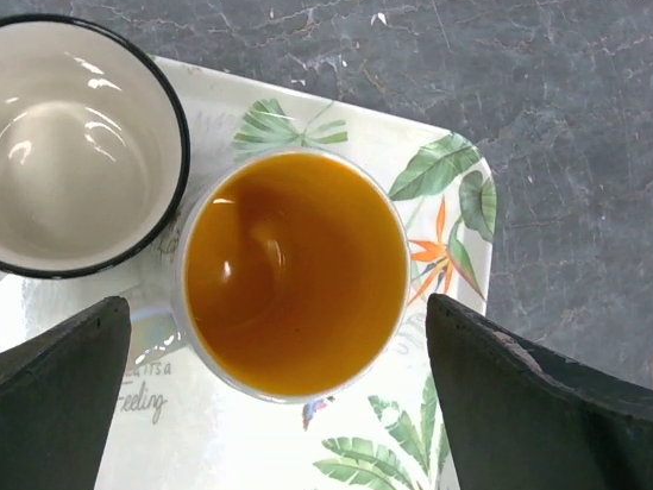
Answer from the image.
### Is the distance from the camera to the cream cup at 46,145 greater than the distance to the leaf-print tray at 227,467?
No

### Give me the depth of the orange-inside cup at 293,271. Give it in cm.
27.5 cm

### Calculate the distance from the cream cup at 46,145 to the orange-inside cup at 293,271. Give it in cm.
14.0 cm

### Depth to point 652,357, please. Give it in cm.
44.6 cm

